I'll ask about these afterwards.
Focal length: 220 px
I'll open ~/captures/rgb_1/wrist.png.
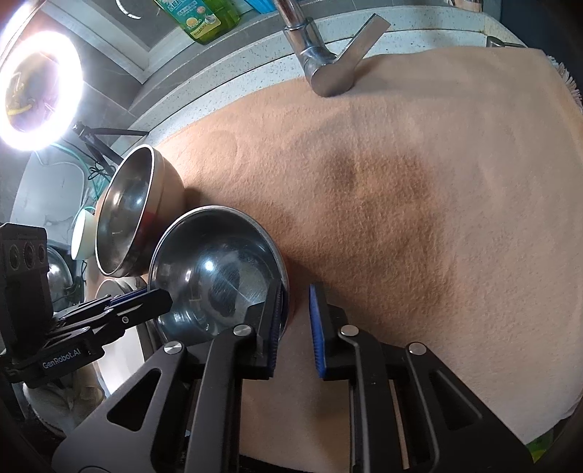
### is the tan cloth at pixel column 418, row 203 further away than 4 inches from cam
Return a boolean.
true

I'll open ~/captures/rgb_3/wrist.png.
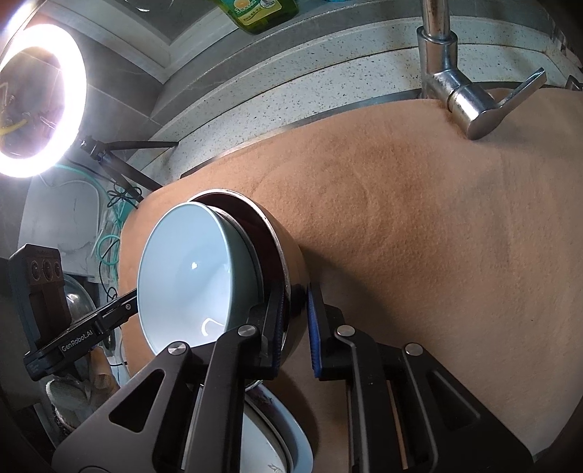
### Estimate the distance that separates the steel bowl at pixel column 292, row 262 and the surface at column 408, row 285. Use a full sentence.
The distance separating the steel bowl at pixel column 292, row 262 and the surface at column 408, row 285 is roughly 3.6 inches.

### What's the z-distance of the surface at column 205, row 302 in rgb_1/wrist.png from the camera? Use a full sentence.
In camera coordinates, the surface at column 205, row 302 in rgb_1/wrist.png has a depth of 6.2 inches.

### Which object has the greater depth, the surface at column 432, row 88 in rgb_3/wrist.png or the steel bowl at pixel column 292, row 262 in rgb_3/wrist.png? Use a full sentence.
Of the pair the surface at column 432, row 88 in rgb_3/wrist.png and the steel bowl at pixel column 292, row 262 in rgb_3/wrist.png, the one farther out is the surface at column 432, row 88 in rgb_3/wrist.png.

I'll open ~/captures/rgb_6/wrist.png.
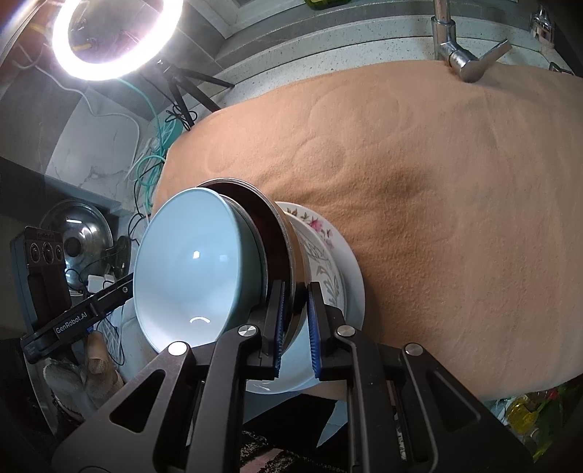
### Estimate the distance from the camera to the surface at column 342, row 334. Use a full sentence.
From the lens, the surface at column 342, row 334 is about 3.0 inches away.

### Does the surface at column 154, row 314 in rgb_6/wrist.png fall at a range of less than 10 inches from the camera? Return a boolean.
true

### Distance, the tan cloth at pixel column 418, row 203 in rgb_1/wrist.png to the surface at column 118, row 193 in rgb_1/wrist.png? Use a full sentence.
The estimated distance from the surface at column 118, row 193 in rgb_1/wrist.png to the tan cloth at pixel column 418, row 203 in rgb_1/wrist.png is 12.4 inches.

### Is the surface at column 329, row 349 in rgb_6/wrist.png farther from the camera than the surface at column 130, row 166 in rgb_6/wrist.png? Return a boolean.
false

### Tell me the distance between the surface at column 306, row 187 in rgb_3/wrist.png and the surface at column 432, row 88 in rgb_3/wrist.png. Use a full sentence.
The surface at column 306, row 187 in rgb_3/wrist.png and the surface at column 432, row 88 in rgb_3/wrist.png are 6.1 inches apart.

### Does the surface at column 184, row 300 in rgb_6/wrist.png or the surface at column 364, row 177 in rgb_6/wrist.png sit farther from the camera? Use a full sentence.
Between the surface at column 184, row 300 in rgb_6/wrist.png and the surface at column 364, row 177 in rgb_6/wrist.png, the greater distance from the camera belongs to the surface at column 364, row 177 in rgb_6/wrist.png.

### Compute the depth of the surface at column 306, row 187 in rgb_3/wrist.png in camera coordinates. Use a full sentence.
Relative to the camera, the surface at column 306, row 187 in rgb_3/wrist.png sits at a depth of 7.8 inches.

